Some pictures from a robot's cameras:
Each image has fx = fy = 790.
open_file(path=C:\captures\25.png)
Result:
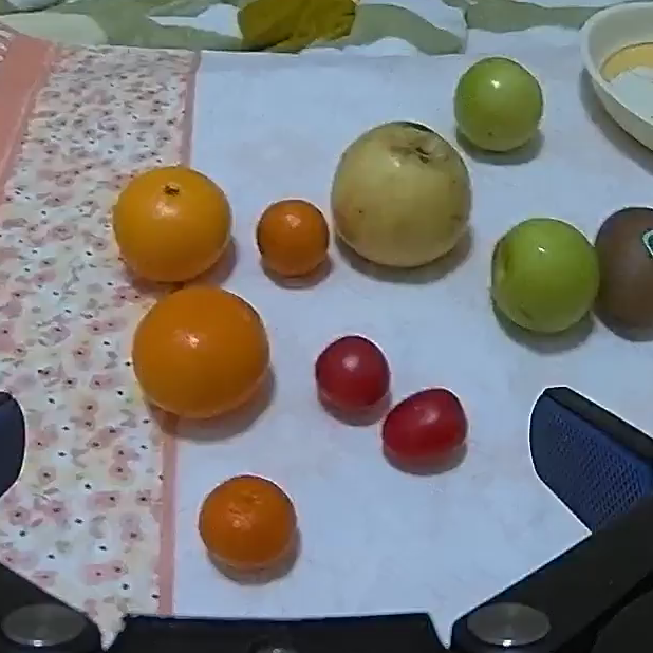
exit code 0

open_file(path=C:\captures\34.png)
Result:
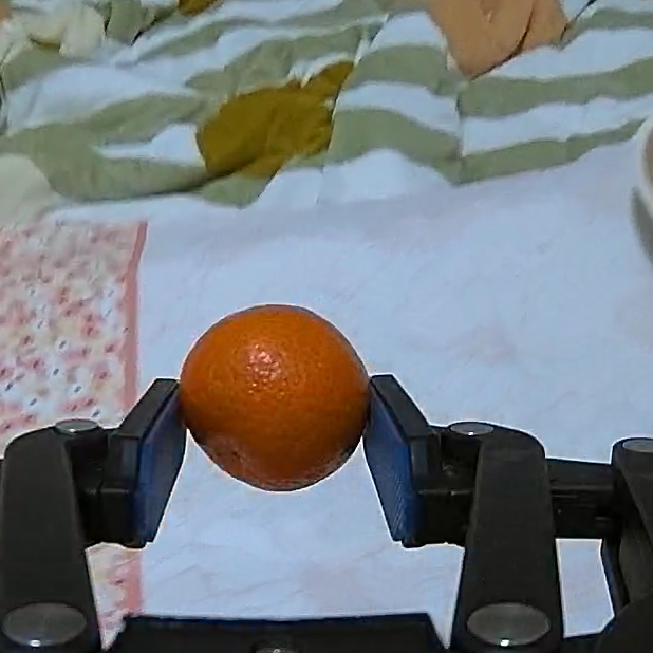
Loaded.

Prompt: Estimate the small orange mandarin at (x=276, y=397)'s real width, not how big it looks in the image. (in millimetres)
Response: 33

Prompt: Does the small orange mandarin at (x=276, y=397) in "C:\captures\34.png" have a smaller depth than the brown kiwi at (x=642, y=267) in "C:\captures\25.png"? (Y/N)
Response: Y.

